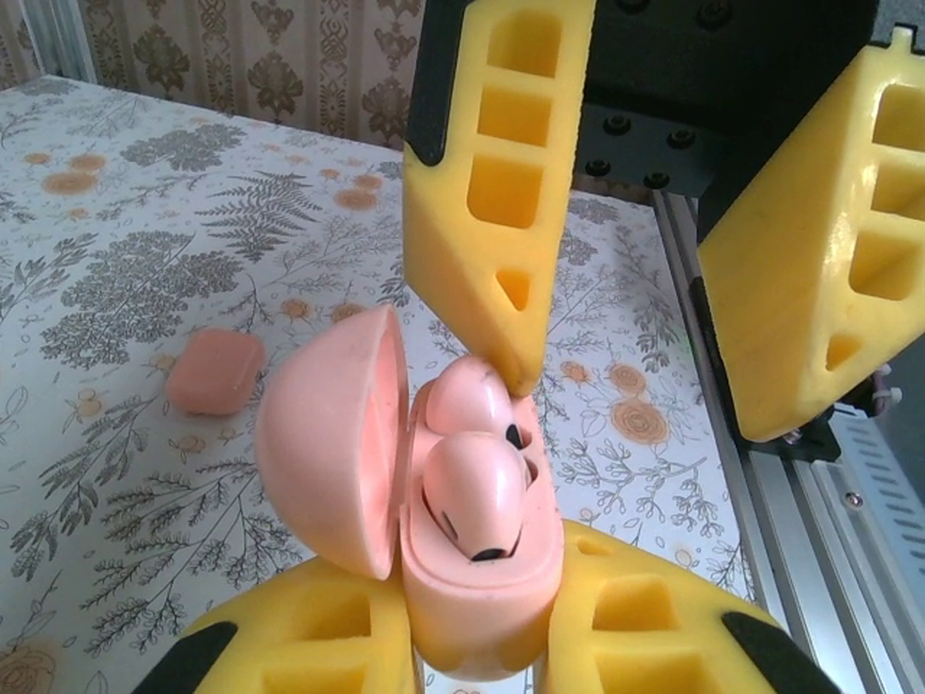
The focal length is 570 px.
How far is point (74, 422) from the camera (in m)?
0.298
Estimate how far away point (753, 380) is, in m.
0.099
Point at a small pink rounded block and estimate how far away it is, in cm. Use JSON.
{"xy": [217, 372], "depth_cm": 31.7}
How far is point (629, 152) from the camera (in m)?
0.141
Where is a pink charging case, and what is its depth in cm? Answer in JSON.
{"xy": [479, 593], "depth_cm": 6.2}
